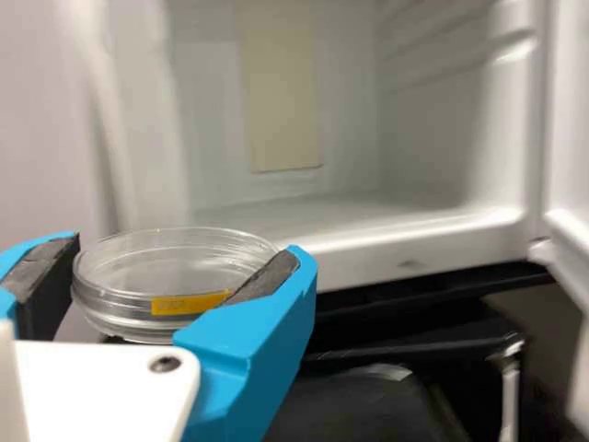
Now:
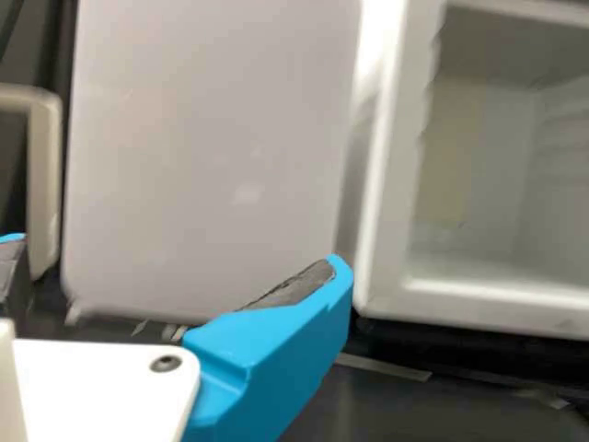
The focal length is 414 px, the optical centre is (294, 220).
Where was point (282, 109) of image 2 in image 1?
out of view
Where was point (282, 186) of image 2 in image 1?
out of view
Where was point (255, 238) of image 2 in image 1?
out of view
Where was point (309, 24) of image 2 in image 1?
out of view
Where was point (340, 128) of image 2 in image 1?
[59, 63]
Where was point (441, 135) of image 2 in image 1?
[273, 63]
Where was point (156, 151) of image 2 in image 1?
out of view
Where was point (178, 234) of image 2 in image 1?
out of view
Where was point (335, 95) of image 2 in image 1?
[37, 15]
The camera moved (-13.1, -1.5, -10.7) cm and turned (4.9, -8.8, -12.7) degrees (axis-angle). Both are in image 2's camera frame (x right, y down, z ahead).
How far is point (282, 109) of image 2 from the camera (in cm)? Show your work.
Match in image 1: out of view, so can't triangulate
Depth by eye ≈ 40.3 cm
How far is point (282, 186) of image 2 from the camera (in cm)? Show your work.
Match in image 1: out of view, so can't triangulate
Depth by eye ≈ 41.1 cm
